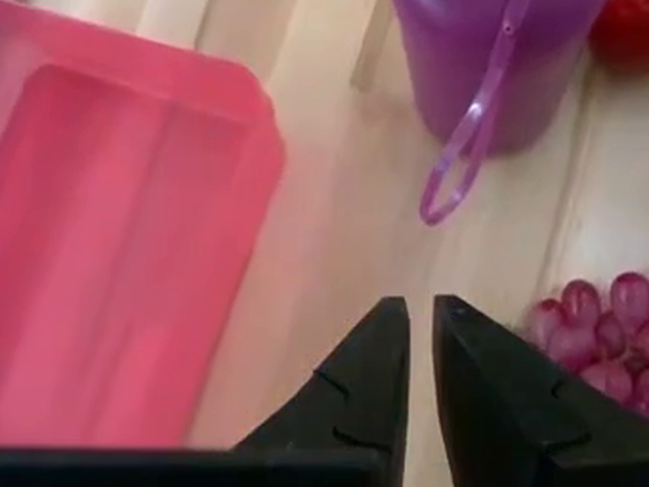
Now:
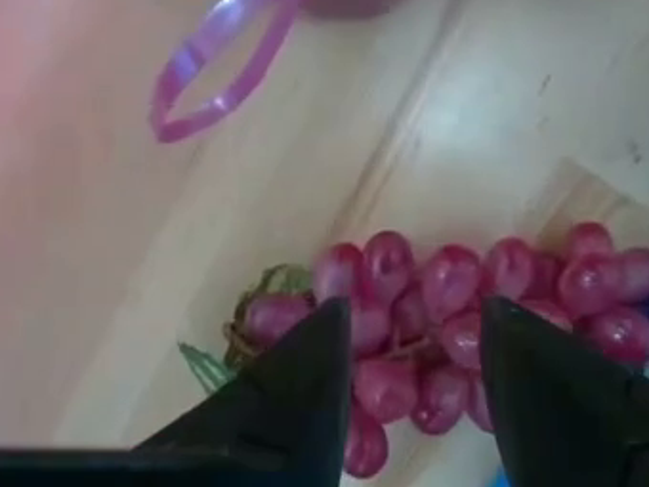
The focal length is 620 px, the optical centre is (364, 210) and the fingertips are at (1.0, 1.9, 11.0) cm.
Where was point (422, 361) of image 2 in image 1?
[631, 371]
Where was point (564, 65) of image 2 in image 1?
out of view
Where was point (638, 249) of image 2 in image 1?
out of view
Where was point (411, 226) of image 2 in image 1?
[594, 276]
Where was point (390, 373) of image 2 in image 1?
[607, 378]
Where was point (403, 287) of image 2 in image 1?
[599, 315]
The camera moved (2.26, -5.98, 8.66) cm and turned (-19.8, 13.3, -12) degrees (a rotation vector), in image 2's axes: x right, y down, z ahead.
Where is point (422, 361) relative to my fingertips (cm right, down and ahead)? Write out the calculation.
In image 1: (631, 371)
Lens distortion: small
With the camera's turn undone = (631, 371) rotated by (19.8, -13.3, 12) degrees = (453, 183)
Shift in y = 183 − 361 = -178 px
Pixels from centre = 183 − 210 = -27 px
Depth = (focal length × move down − pixels from centre × move ahead) ÷ shift = (620 × (-5.98) − (-27) × 8.66) ÷ (-178) = (-3707.6 − (-233.82)) ÷ (-178) = -3473.78 ÷ (-178) = 19.5 cm
Right of the camera = (x − centre x) × depth ÷ focal length = (422 − 364) × 19.5 ÷ 620 = 1.8 cm
Down from the camera = (y − centre y) × depth ÷ focal length = (361 − 210) × 19.5 ÷ 620 = 4.7 cm
From the fingertips = (right, down, depth) − fingertips = (1.8, 4.7, 19.5) − (1.0, 1.9, 11.0) = (0.8, 2.8, 8.5) cm
If I closed now, would that point be between the fingertips? no
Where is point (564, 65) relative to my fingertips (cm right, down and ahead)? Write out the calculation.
In image 1: out of view, so can't triangulate
Depth ≈ 21.5 cm
Right of the camera = (x − centre x) × depth ÷ focal length = (564 − 364) × 21.5 ÷ 620 = 6.9 cm
Down from the camera = (y − centre y) × depth ÷ focal length = (65 − 210) × 21.5 ÷ 620 = -5.0 cm
From the fingertips = (right, down, depth) − fingertips = (6.9, -5.0, 21.5) − (1.0, 1.9, 11.0) = (5.9, -6.9, 10.5) cm
If I closed now, would that point be between the fingertips? no
